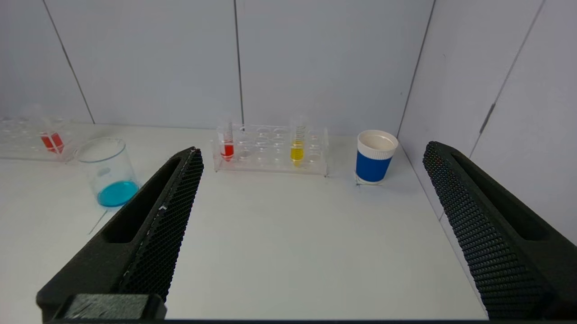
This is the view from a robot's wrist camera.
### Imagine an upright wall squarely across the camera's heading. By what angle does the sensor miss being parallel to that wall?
approximately 36 deg

